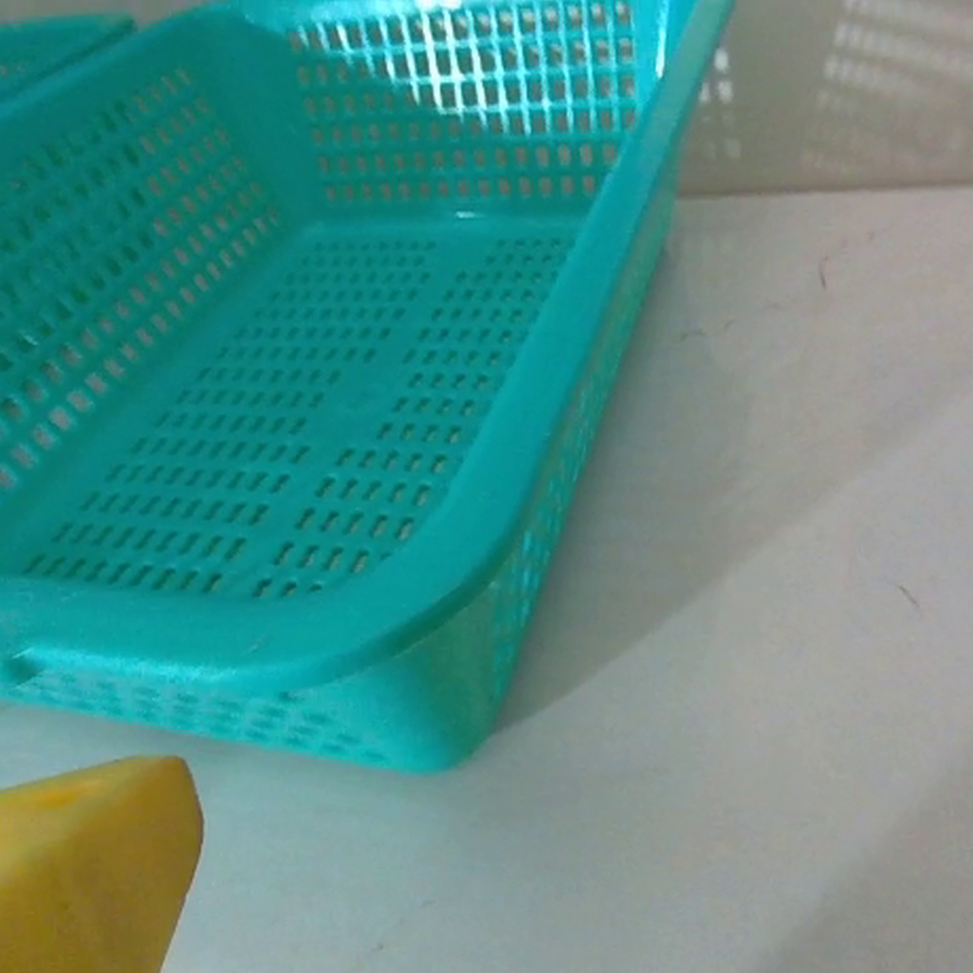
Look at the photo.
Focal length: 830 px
The TCP must translate sideways to align with the teal basket at (288, 278), by 15.3 centimetres left.
Along the camera's viewing axis, the teal basket at (288, 278) is 40.0 centimetres out.
